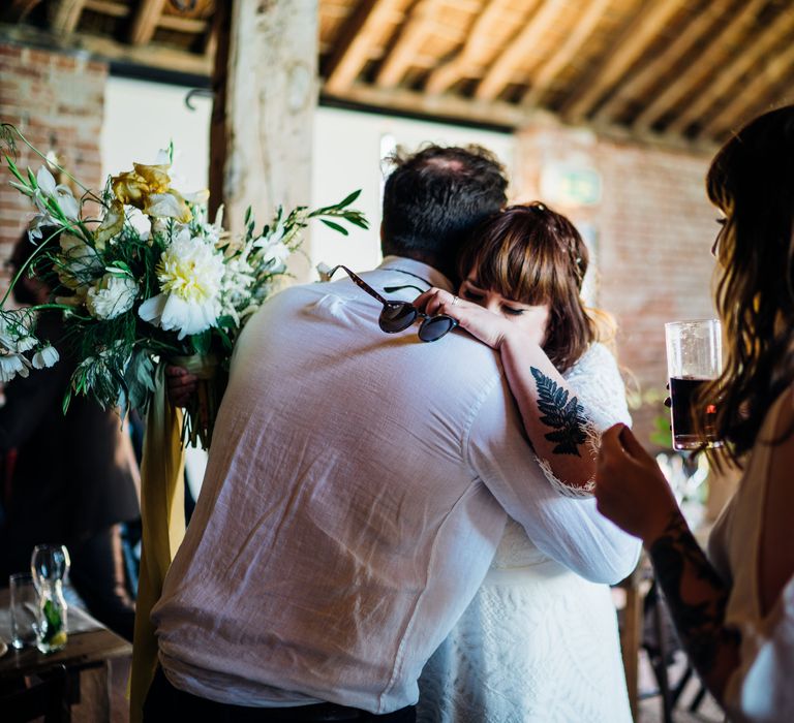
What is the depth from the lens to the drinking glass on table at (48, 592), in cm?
203.5
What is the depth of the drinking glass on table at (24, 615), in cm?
202.0
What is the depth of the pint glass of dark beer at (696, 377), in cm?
130.1
